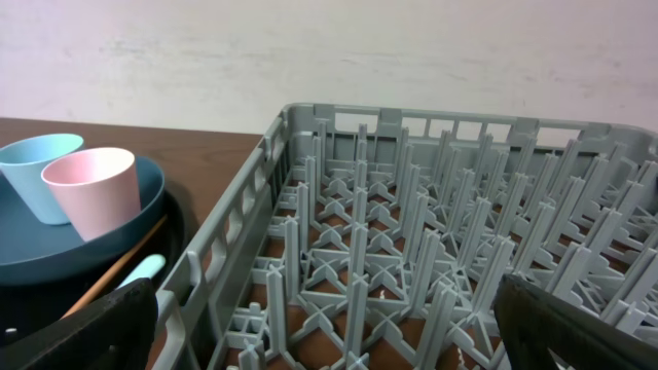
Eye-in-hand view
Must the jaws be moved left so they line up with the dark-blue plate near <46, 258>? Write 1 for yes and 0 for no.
1

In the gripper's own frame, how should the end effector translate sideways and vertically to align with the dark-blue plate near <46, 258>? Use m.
0.227 m to the left, 0.095 m down

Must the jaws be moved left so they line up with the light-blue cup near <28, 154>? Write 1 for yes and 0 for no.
1

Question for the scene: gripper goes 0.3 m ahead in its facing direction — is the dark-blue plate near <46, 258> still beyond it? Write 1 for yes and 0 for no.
0

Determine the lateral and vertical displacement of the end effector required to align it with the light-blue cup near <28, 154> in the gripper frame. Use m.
0.320 m to the left, 0.047 m down

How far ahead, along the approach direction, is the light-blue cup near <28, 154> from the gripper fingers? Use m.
Roughly 0.260 m

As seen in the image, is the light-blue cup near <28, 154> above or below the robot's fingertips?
Above

